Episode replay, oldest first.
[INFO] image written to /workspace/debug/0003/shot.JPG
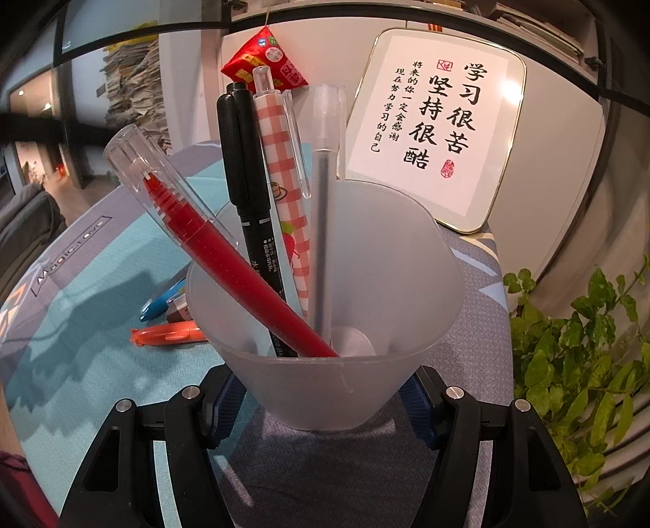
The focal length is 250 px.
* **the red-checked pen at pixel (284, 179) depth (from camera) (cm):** 7.0
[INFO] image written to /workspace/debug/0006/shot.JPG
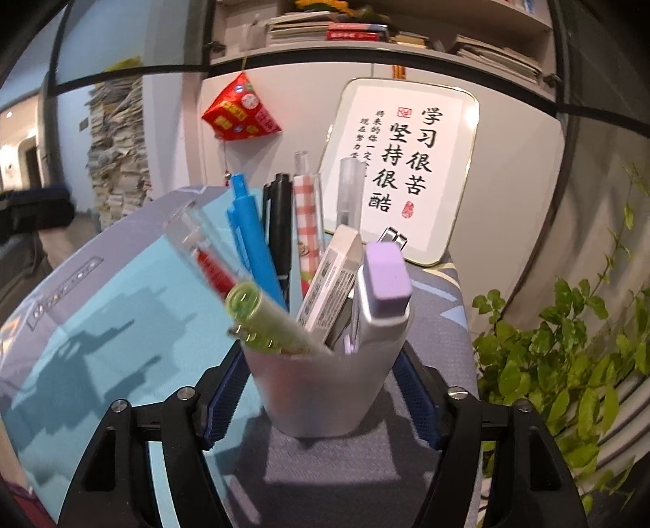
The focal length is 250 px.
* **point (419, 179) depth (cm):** 26.3
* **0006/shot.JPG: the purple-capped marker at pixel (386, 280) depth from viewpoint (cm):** 6.6
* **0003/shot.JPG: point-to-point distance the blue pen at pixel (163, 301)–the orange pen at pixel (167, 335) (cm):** 3.4
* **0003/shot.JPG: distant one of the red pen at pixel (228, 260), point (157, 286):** point (157, 286)
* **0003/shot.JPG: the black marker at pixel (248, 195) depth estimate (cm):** 6.8
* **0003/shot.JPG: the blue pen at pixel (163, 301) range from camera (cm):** 15.2
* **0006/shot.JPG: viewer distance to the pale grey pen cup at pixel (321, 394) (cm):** 9.0
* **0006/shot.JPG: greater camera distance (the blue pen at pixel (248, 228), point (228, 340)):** point (228, 340)
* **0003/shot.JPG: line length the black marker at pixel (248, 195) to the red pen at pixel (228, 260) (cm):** 2.4
